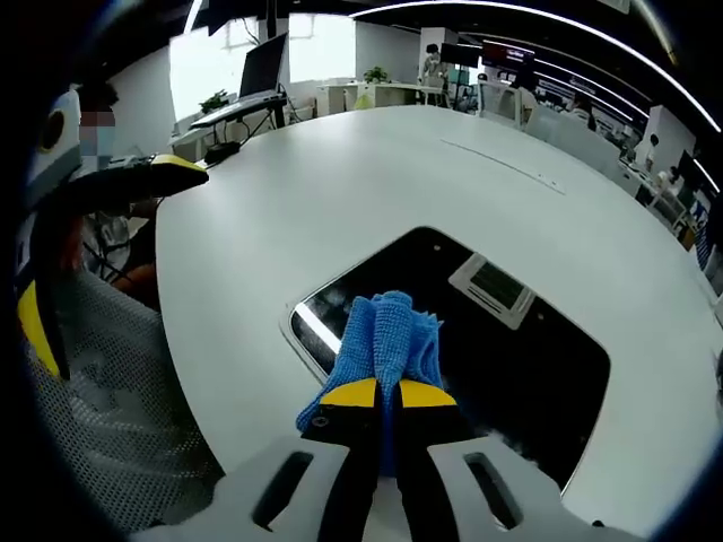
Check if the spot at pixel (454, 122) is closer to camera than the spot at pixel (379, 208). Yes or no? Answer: No.
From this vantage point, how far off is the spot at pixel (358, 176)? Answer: Roughly 31 cm.
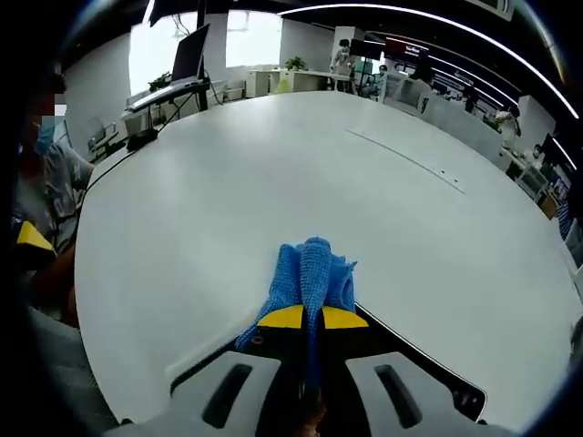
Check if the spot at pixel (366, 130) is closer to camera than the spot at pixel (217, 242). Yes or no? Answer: No.
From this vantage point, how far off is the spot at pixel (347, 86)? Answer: Roughly 328 cm.
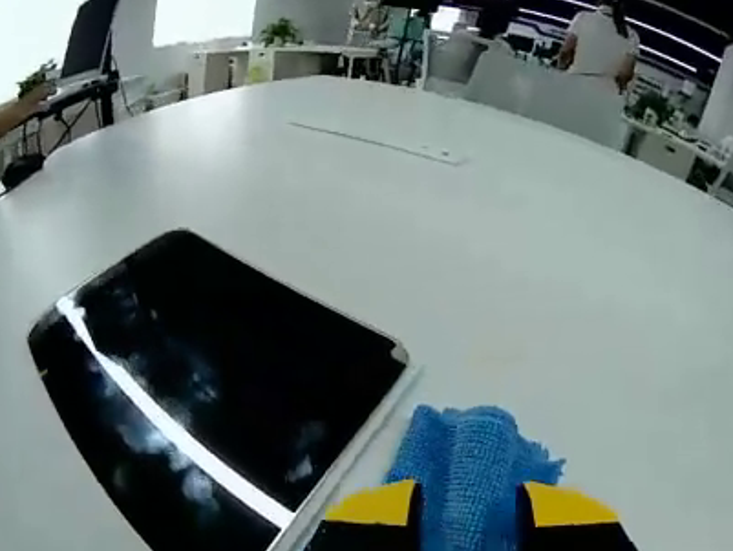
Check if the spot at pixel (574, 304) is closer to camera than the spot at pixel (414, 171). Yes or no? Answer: Yes.
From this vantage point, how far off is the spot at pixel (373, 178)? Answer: Roughly 41 cm.
